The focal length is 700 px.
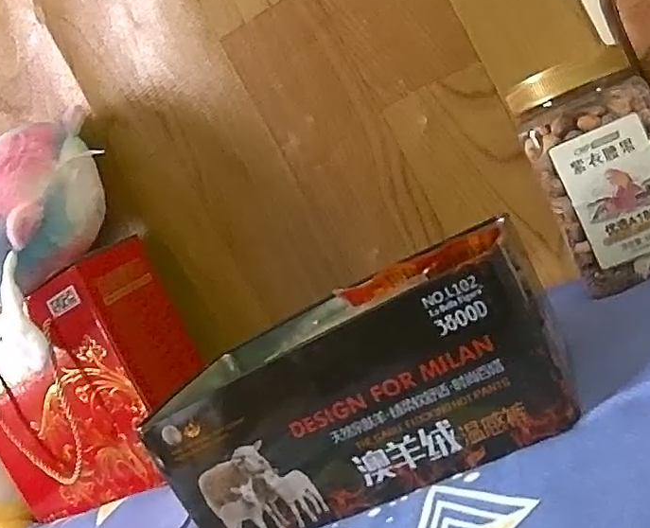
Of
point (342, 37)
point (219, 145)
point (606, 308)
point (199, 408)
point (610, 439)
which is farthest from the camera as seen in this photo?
point (219, 145)

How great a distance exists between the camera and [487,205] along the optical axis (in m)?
0.556

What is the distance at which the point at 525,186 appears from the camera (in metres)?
0.544

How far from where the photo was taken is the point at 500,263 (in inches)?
11.13

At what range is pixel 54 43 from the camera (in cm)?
62.3

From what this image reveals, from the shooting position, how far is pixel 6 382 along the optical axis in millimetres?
583

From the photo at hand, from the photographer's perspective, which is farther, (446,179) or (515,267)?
(446,179)

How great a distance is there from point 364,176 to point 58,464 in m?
0.366

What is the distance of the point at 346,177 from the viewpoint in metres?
0.583

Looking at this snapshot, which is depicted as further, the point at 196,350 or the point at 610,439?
the point at 196,350

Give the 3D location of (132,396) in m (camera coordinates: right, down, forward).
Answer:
(-0.155, 0.100, 0.541)

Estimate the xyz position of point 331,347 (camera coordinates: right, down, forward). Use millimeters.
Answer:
(3, 36, 304)

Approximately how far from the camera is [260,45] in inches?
22.34

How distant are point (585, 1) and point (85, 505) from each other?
23.45 inches

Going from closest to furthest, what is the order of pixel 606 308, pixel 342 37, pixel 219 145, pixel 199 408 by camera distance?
pixel 199 408, pixel 606 308, pixel 342 37, pixel 219 145

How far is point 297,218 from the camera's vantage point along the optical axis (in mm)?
605

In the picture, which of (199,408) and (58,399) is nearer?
(199,408)

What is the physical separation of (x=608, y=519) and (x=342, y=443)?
0.442 feet

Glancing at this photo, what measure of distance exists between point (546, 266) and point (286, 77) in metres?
0.263

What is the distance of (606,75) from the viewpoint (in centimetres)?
42.2

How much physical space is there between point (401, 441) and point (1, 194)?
0.396m

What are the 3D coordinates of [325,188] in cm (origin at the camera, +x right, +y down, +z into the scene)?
(-0.1, -6.3, 59.1)

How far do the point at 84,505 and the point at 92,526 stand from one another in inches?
2.65
